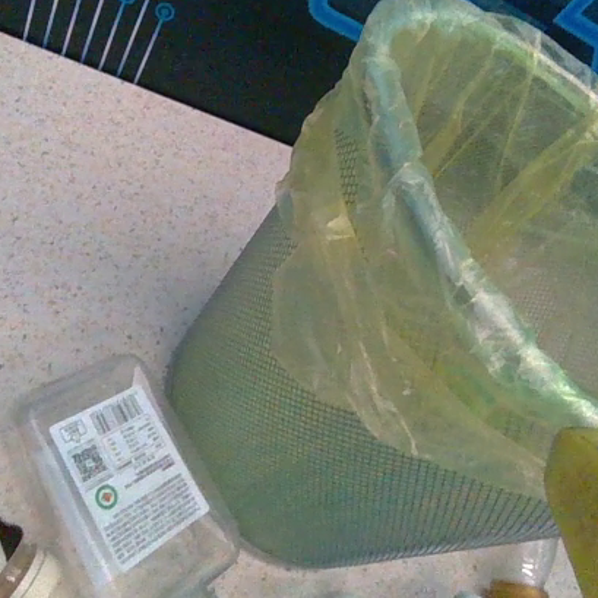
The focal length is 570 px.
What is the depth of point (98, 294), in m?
0.43
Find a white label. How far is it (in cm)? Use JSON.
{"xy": [142, 496], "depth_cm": 31.4}
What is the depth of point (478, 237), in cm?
40.9
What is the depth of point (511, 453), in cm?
18.2
